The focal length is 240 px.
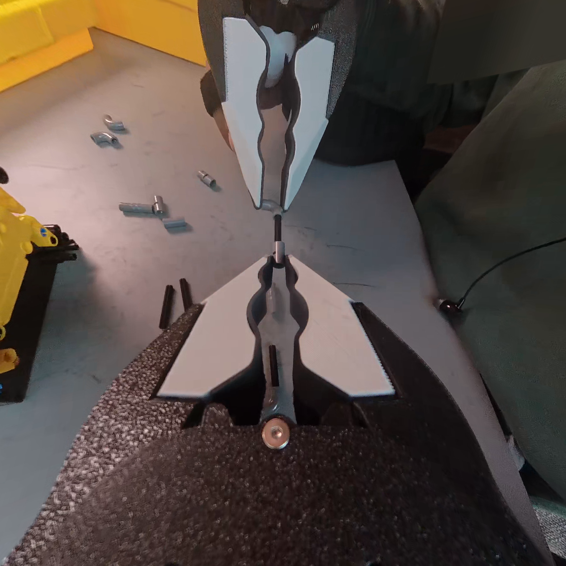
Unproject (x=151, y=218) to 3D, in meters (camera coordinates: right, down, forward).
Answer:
(-0.108, -0.053, 0.195)

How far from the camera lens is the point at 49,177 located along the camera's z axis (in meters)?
0.195

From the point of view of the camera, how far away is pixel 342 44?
0.479 ft

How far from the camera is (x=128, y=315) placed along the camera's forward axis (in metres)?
0.159

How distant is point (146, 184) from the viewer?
0.209 m

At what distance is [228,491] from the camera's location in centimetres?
4.4

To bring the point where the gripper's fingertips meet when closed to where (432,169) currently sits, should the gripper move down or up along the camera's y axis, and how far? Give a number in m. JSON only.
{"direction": "up", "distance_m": 0.139}

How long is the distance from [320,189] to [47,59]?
30.9 cm

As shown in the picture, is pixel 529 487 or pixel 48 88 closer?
pixel 529 487

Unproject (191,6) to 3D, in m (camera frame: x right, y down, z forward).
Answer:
(-0.098, -0.295, 0.254)

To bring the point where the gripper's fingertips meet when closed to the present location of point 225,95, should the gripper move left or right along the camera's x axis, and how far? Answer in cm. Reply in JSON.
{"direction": "left", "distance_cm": 3.5}

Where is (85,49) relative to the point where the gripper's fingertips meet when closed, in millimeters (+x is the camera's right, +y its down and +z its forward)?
(-225, -252, 119)

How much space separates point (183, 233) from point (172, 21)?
0.889ft

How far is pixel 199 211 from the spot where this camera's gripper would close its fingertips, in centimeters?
10.2

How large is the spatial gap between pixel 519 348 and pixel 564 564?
0.150 metres

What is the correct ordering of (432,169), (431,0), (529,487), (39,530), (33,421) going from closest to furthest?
(39,530) < (33,421) < (529,487) < (431,0) < (432,169)

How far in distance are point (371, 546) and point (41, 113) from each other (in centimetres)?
36.5

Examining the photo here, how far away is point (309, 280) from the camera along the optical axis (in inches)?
4.37

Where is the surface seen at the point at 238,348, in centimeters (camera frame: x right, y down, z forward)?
(-1.4, 2.1, 7.7)

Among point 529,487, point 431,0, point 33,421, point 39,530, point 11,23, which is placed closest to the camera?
point 39,530

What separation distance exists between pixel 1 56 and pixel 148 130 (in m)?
0.119

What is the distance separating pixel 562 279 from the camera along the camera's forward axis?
0.141 m

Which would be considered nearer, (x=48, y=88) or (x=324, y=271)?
(x=324, y=271)

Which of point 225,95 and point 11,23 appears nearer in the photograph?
point 225,95

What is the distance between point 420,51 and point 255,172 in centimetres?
25.0

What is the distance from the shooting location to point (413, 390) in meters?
0.065

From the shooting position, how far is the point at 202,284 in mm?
177
